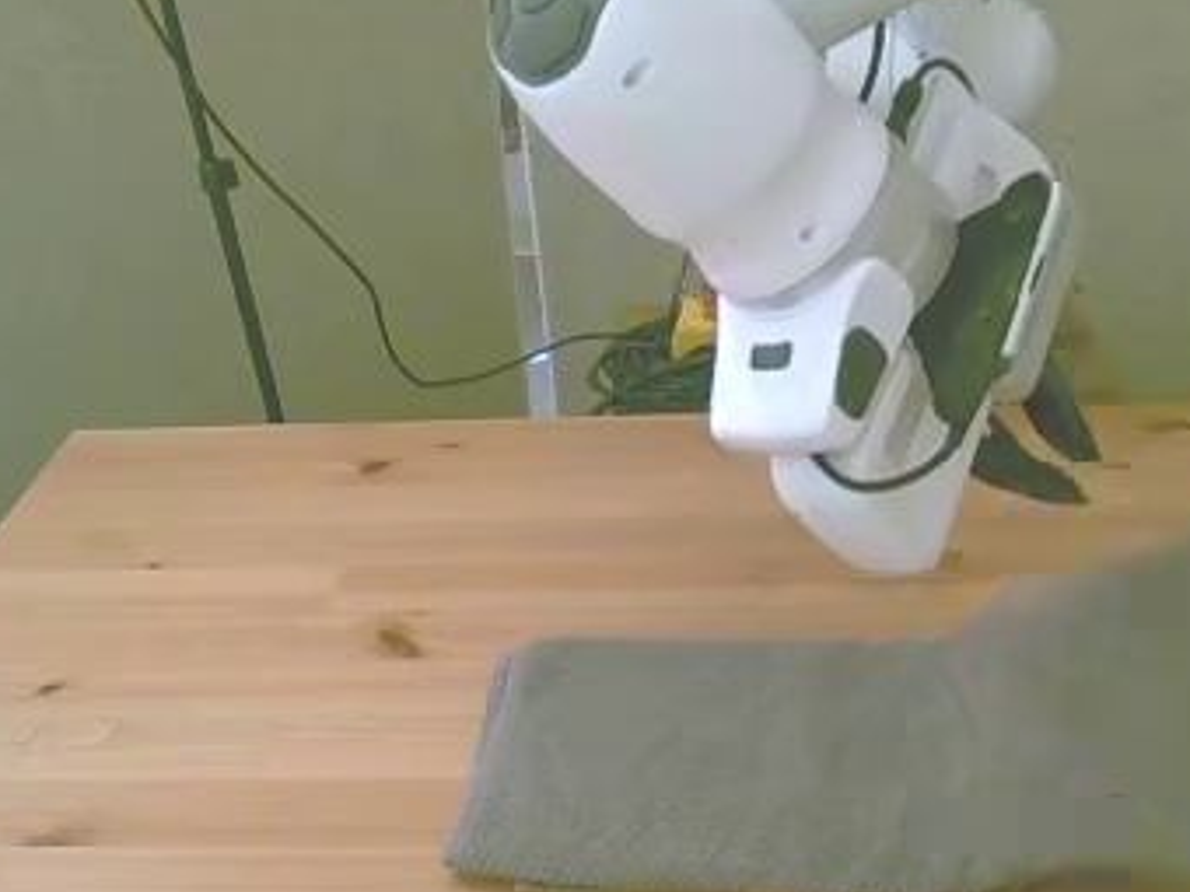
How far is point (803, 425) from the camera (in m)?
0.504
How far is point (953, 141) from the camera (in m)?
0.563
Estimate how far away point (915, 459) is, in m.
0.554
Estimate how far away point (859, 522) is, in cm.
53.4
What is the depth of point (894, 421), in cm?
54.9
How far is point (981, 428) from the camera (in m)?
0.593
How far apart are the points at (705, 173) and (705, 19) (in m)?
0.049
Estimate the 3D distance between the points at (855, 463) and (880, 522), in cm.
3.0
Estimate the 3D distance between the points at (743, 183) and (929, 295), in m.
0.106
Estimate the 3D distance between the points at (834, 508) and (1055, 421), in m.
0.154
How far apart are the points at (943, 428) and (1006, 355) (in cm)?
6.2
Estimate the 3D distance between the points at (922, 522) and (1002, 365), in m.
0.092
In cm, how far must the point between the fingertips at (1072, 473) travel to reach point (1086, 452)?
1.3
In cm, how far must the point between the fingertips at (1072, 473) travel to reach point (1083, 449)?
1.5
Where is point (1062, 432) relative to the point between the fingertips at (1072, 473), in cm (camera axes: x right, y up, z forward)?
-1.0, 1.9, -1.9
